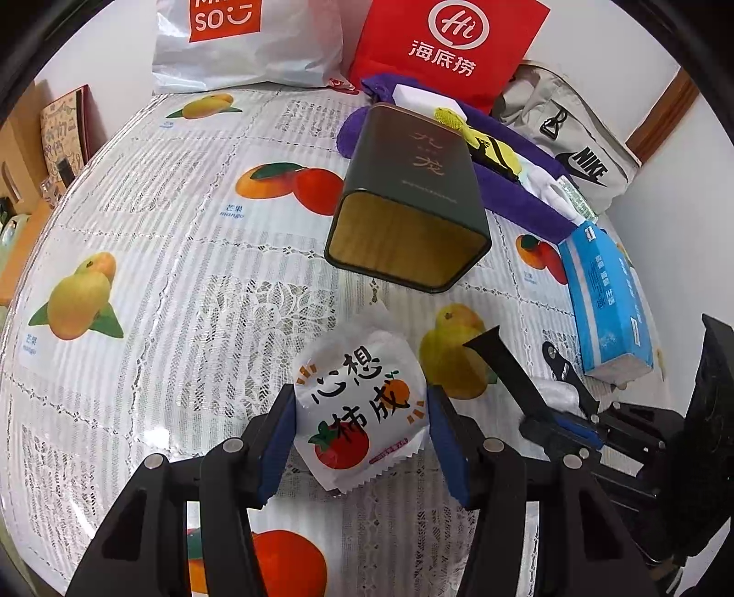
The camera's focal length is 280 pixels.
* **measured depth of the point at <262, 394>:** 12.5 cm
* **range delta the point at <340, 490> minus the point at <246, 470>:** 3.8 cm
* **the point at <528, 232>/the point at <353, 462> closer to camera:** the point at <353, 462>
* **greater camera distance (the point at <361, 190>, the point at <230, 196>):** the point at <230, 196>
